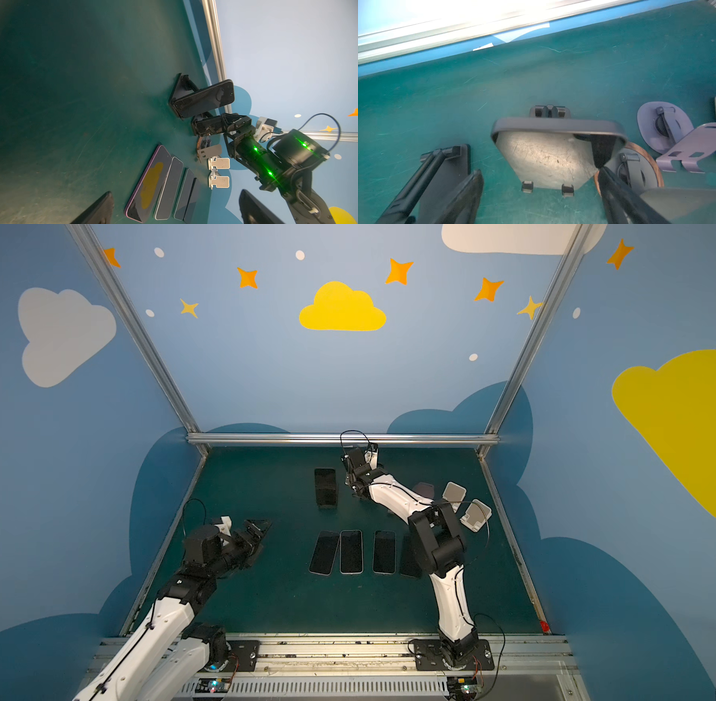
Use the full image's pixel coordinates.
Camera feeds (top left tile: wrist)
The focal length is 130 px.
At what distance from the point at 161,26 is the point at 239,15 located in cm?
25.4

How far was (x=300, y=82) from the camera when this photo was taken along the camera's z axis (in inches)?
18.99

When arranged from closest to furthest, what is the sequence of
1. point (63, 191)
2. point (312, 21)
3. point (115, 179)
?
point (63, 191) < point (115, 179) < point (312, 21)

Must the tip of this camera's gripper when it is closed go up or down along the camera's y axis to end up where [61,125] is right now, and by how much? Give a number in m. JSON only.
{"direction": "up", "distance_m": 0.044}

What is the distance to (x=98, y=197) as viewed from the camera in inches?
7.21

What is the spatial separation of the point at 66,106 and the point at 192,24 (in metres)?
0.429

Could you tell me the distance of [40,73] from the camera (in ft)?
0.426

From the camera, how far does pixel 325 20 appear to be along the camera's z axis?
33.2 centimetres

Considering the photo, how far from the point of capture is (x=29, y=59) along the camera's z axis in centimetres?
12.3

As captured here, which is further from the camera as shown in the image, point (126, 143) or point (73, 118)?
point (126, 143)

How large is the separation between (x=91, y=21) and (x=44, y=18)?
0.050m

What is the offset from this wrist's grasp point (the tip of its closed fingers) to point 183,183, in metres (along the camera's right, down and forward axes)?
(0.021, 0.144, 0.312)

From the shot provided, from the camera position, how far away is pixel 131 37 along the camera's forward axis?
0.223m

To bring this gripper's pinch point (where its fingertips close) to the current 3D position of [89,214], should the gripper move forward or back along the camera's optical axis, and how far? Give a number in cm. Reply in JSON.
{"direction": "back", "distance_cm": 2.5}

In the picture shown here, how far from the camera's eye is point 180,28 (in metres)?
0.367

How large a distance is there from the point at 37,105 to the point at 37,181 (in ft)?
0.243

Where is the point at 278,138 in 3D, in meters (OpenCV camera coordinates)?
(0.239, 0.041, 0.294)

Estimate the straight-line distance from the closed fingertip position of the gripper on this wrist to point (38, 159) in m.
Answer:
0.149

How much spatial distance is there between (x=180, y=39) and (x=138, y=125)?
27.7 centimetres

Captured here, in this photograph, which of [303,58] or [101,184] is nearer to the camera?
[101,184]

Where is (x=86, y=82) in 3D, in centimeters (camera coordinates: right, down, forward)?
(-12.0, -4.6, 16.6)

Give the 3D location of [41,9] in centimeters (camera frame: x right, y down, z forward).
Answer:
(-13.9, -10.6, 12.9)

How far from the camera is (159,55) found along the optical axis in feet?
0.945

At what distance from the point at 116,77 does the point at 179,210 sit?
0.391 meters

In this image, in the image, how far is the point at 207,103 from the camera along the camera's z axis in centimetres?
31.6

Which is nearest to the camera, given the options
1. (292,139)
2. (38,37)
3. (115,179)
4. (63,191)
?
(38,37)

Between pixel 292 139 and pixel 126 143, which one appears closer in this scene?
pixel 126 143
